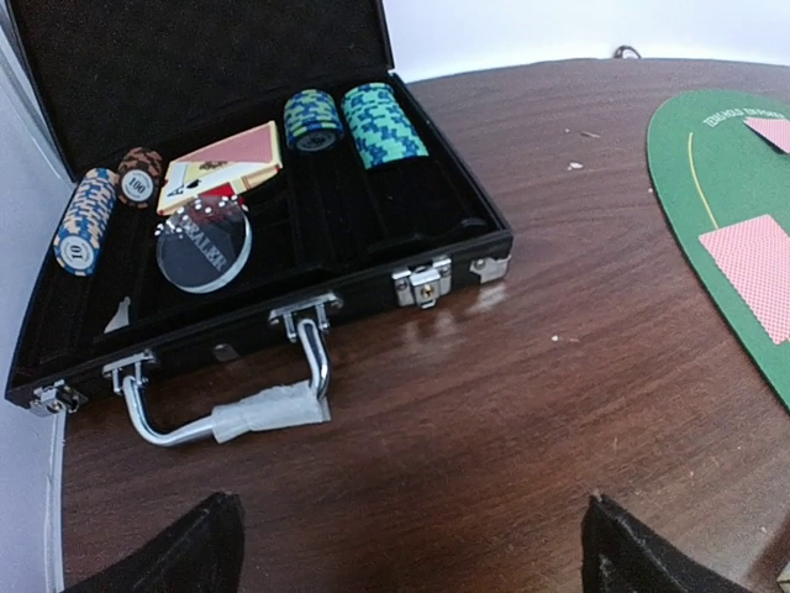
closest to fingertips? the black case at column 170, row 77 / the handle
the handle
Calculate the end-effector-frame translation, excluding approach, that aligns the gripper with the thin playing card at column 749, row 250.
right 8.5 in and up 1.5 in
